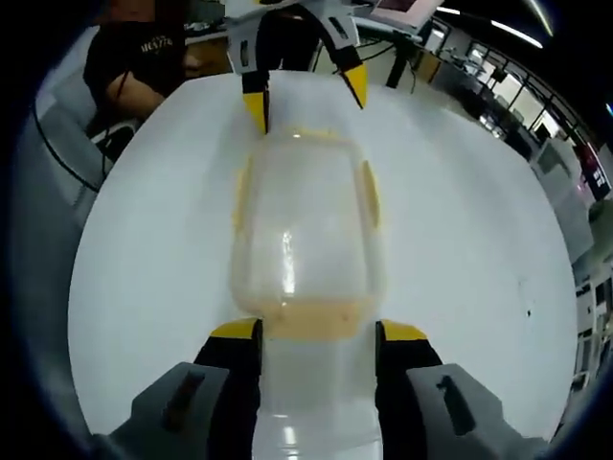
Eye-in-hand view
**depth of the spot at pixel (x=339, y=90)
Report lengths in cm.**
Looks like 29.7 centimetres.

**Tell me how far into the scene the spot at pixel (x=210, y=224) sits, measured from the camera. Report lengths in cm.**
About 15.1 centimetres.

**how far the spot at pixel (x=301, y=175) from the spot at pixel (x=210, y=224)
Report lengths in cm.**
Just about 9.3 centimetres.

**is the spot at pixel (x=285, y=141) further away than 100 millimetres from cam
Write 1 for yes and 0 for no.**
1

